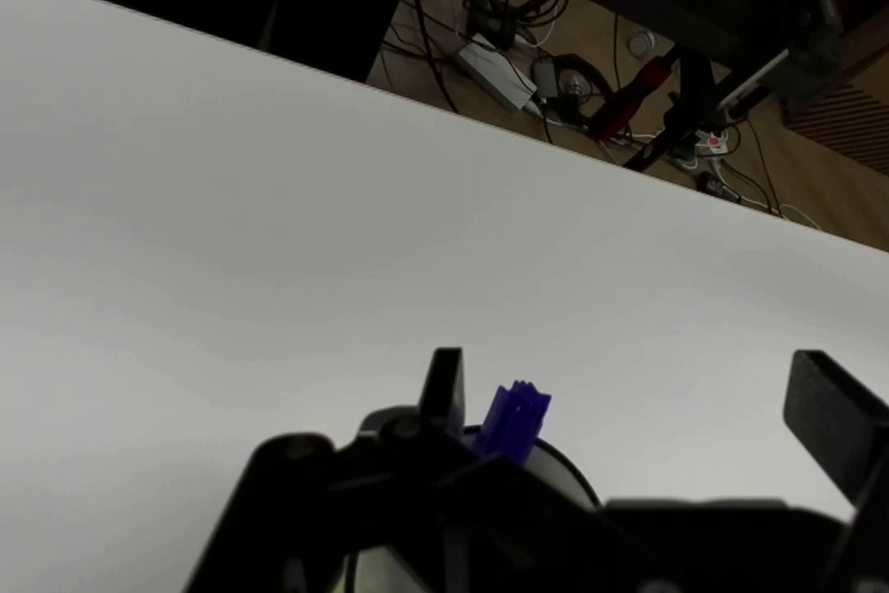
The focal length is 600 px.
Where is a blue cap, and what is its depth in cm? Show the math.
Pixel: (513, 420)
Edge pixels: (488, 411), (537, 435)
Apparent size = sqrt((537 - 488)^2 + (435 - 411)^2) = 55 px
True size ≈ 1.7 cm
Depth = focal length * true size / apparent size = 600 * 1.7 / 55 = 18.5 cm
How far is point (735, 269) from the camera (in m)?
0.437
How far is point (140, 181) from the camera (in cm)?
26.4
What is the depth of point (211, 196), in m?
0.276
